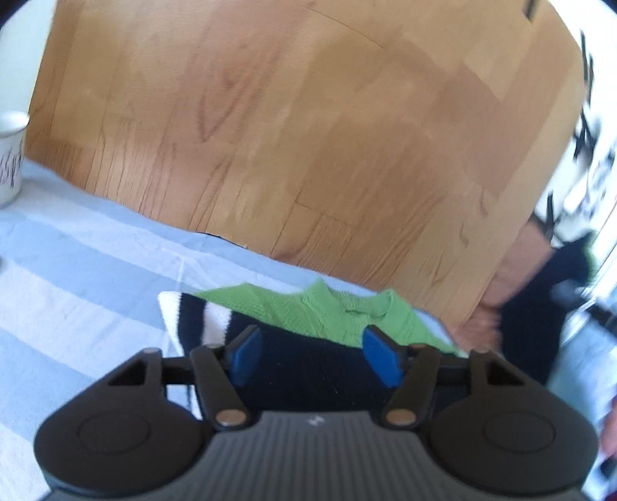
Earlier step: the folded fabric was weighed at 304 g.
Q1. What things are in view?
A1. Wooden board, striped cloth, green and navy fabric, white cup, black gripper

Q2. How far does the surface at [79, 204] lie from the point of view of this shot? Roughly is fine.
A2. 10 in

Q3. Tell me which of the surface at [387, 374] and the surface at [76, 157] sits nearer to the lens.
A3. the surface at [387, 374]

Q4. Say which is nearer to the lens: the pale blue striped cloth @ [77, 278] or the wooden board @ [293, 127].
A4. the pale blue striped cloth

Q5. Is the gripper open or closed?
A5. Open

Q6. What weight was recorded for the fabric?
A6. 304 g

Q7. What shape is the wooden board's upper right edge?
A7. It is curved and rounded.

